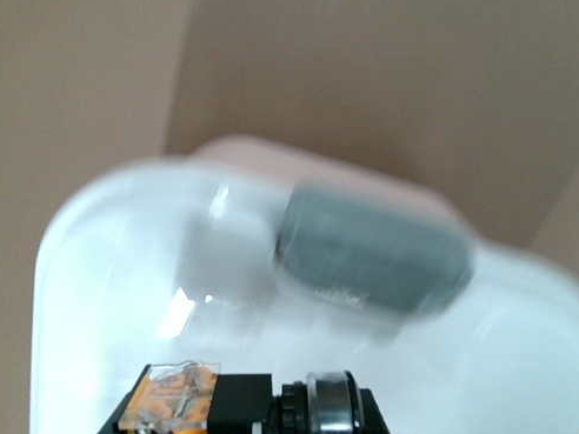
(1) Could you figure out which of the spot at pixel (77, 421) and the spot at pixel (354, 422) is farther away?
Solution: spot at pixel (77, 421)
(2) Could you figure out which of the spot at pixel (383, 117) and the spot at pixel (268, 302) is farther away?
Solution: spot at pixel (383, 117)
(3) Could you figure out which of the spot at pixel (419, 419) and the spot at pixel (248, 191) is farther away?
Solution: spot at pixel (419, 419)
(4) Depth to the spot at pixel (536, 166), please. Measure in mm. Leave out the unit.
Solution: 297
(5) dist the spot at pixel (419, 419) to the spot at pixel (383, 117), in mm? Leave out the unit.
Solution: 177
(6) how far is it the spot at pixel (268, 302) to the spot at pixel (354, 422)
Measure in mm. Leave out the unit.
Solution: 73
